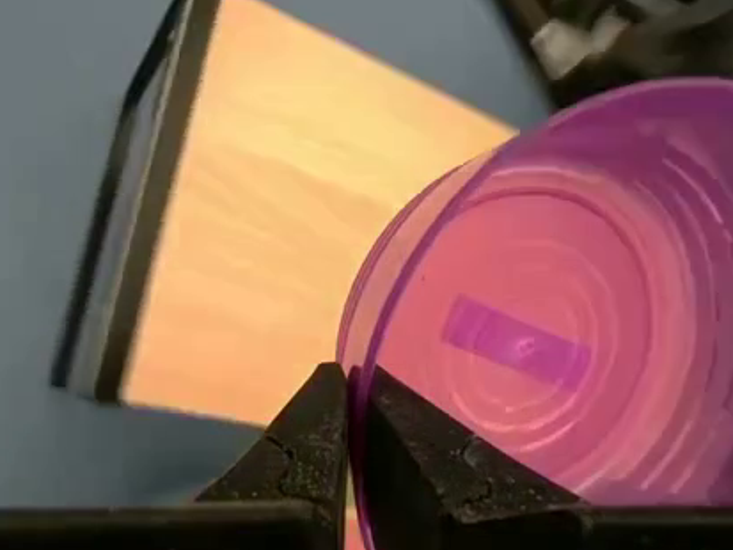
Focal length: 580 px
Can you tell how far the surface at (98, 15) is from the camera? Give it in cm. Digits only.

36.4

does the surface at (366, 453) exceed 5 cm in distance from the camera
Answer yes or no.

yes

How far back from the lens is the surface at (274, 449)? Give it in cm. Digits only.

7.0

Find the distance between the surface at (595, 268) and the surface at (393, 180). Give it in cm. Digits only.

15.9

What's the camera depth reading for the surface at (364, 378)? Give it in cm. Digits only.

9.4

What is the distance between the camera and the surface at (36, 188)? Give it in cm. Digits only.

32.5

